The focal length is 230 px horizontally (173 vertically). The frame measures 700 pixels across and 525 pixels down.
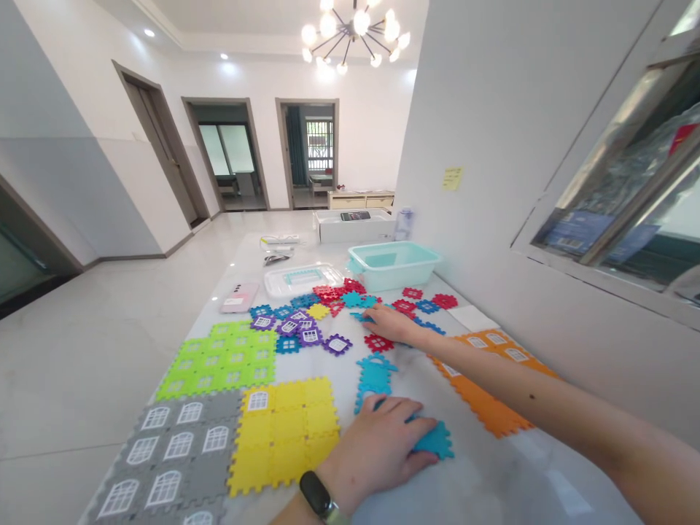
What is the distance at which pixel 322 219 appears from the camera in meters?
1.11

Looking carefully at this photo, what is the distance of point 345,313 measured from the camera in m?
0.57

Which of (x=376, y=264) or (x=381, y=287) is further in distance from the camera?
(x=376, y=264)

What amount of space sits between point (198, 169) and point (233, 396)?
4077mm

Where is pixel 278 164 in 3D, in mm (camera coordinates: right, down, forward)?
(-1204, -2162, 3670)

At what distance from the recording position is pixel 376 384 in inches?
15.77

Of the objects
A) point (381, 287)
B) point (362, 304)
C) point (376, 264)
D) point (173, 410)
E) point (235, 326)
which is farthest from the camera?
point (376, 264)

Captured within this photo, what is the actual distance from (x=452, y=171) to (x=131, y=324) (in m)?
2.48

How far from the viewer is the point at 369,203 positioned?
4.01 meters

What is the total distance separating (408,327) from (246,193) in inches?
309.61

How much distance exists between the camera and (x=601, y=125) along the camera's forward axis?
348 mm

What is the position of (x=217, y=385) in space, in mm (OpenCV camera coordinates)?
(-236, 290, 385)

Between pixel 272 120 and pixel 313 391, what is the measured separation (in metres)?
4.18

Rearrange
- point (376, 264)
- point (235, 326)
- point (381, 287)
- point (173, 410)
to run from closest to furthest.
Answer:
point (173, 410) < point (235, 326) < point (381, 287) < point (376, 264)

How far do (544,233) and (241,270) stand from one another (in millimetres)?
813

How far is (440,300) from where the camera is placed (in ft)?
2.11

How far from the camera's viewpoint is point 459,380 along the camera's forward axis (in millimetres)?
416

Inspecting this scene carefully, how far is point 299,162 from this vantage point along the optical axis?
677.5cm

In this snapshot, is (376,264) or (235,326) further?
(376,264)

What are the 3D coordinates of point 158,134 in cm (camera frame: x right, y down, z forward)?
(-221.2, -195.9, 240.1)

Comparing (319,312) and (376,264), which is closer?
(319,312)

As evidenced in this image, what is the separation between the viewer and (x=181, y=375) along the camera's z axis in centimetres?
39.8

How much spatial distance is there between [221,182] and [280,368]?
6.61m
